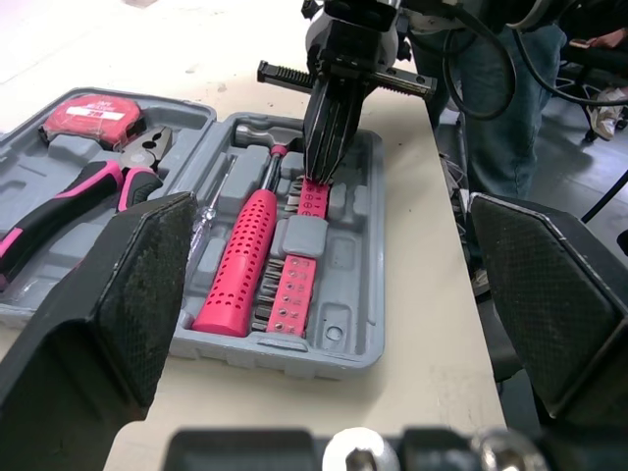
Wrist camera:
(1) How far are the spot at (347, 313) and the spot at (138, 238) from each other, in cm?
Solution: 13.8 centimetres
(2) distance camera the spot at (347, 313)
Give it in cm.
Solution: 19.1 centimetres
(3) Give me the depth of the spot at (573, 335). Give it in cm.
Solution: 6.3 centimetres
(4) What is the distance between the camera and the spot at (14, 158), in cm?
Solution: 24.6 centimetres
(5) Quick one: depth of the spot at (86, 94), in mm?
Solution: 300 millimetres
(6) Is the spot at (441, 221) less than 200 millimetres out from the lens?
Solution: no
